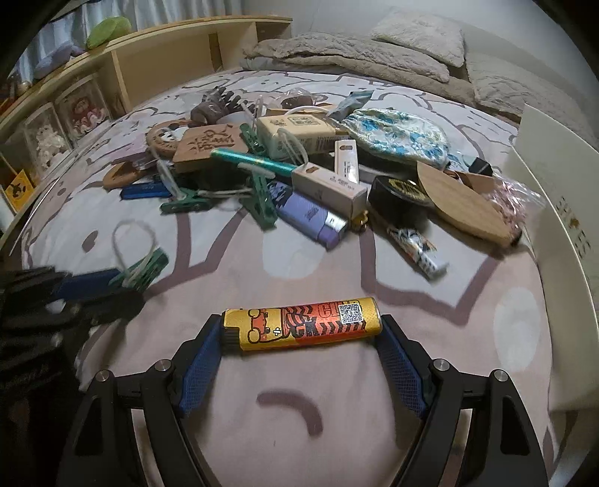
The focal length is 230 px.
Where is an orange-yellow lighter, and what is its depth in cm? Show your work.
Position in the image: (301, 324)
Edge pixels: (300, 305), (303, 347)
Size in pixels = √((303 - 300)² + (347 - 305)²) = 42 px
True size ≈ 2.0 cm
Distance from the camera = focal length · true size / size in pixels = 230 · 2.0 / 42 = 11.0 cm
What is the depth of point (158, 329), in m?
0.110
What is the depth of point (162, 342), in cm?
10.5
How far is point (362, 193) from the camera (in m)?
0.142
